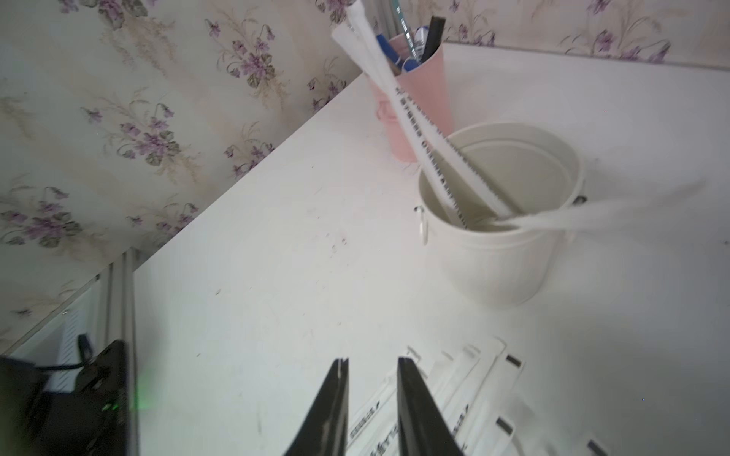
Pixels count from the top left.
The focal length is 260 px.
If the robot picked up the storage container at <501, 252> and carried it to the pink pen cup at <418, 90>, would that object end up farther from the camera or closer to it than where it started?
farther

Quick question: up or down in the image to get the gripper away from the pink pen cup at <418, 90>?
down

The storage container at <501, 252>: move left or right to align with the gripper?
left

